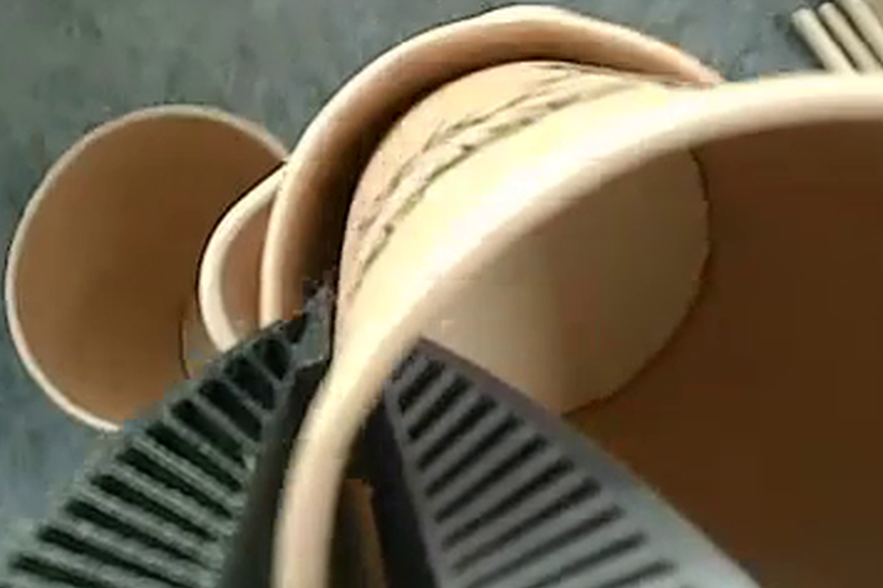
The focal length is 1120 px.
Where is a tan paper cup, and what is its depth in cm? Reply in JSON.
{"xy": [122, 212], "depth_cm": 27.4}
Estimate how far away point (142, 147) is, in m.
0.259
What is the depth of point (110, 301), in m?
0.280
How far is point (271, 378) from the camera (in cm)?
11.9
